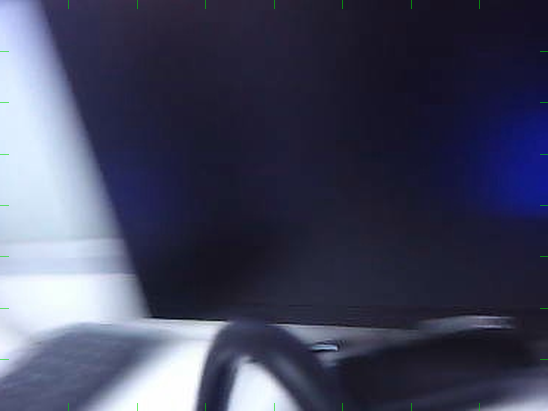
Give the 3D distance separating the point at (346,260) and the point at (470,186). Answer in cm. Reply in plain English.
The distance from the point at (346,260) to the point at (470,186) is 9.1 centimeters.

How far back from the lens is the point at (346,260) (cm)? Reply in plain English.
The camera is separated from the point at (346,260) by 40.2 centimeters.

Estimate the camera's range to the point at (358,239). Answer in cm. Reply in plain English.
The point at (358,239) sits 39.2 centimeters from the camera.

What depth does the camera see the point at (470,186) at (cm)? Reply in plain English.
The point at (470,186) appears at a camera distance of 34.5 centimeters.

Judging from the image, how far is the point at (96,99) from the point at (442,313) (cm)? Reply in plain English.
Measured in 3D, the distance from the point at (96,99) to the point at (442,313) is 25.6 centimeters.

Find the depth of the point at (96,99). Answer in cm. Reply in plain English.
In this image, the depth of the point at (96,99) is roughly 44.2 centimeters.

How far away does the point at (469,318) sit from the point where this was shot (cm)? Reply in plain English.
The range from the camera to the point at (469,318) is 38.3 centimeters.

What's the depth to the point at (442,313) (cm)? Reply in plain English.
The point at (442,313) lies at roughly 38.7 centimeters from the camera.

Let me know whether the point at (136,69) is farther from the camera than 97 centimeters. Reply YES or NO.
NO

